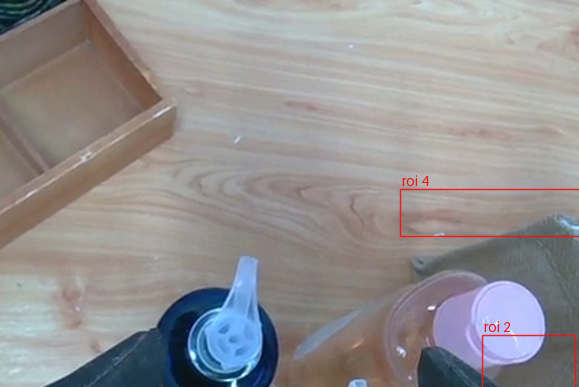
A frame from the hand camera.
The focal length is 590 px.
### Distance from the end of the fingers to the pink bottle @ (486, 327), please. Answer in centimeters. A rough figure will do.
9

